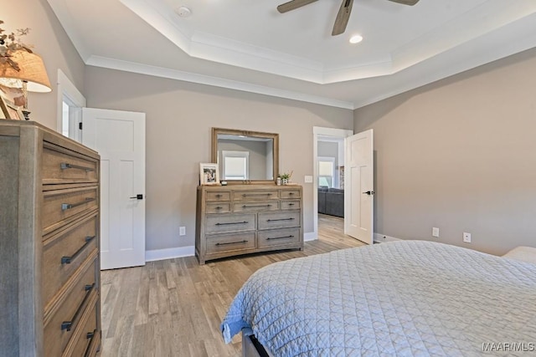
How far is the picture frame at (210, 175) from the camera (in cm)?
358.4
